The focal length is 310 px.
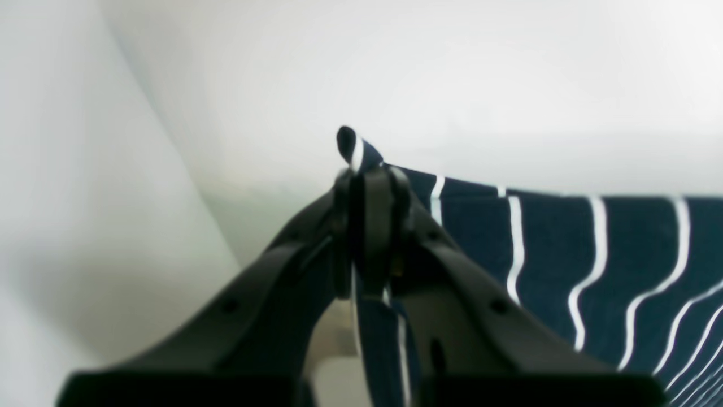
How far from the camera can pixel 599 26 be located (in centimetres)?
30.1

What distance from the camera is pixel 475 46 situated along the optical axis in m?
0.32
